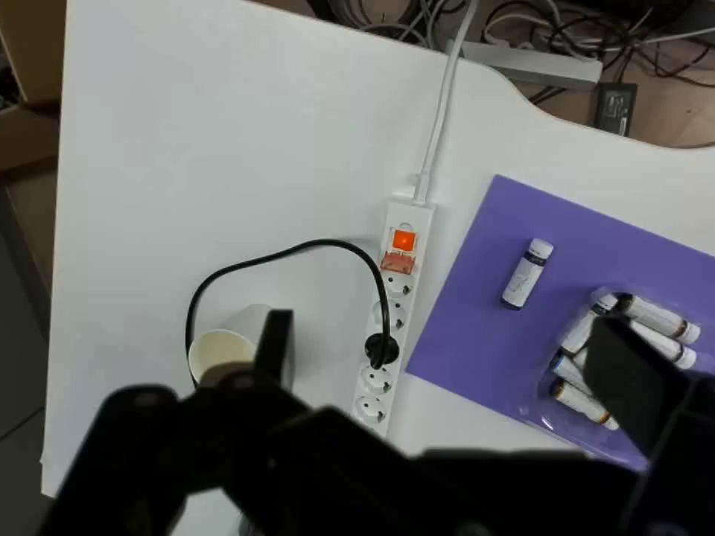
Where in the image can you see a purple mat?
[468,320]

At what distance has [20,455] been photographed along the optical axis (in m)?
1.41

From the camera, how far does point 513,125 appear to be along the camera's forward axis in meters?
0.56

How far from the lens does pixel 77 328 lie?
0.76 metres

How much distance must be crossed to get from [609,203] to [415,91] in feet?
0.74

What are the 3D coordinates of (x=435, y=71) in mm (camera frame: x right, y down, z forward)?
(78, -198, 554)

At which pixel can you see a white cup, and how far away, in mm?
(223, 351), 589 mm

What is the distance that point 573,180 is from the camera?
1.837 feet

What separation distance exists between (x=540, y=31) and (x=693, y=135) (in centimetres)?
39.0

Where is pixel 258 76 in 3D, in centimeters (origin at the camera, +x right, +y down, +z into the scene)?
(-10.9, -20.9, 59.3)

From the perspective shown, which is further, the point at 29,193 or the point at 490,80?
the point at 29,193

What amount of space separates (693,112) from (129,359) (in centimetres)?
119.1

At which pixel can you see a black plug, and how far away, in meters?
[381, 349], 0.609 meters

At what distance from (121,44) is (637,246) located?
0.60 meters

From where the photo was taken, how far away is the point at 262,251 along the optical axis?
658 millimetres

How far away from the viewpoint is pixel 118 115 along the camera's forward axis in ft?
2.10

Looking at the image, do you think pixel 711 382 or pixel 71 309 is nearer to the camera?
pixel 711 382

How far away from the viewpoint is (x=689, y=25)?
43.59 inches

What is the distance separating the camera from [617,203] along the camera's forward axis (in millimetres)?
559
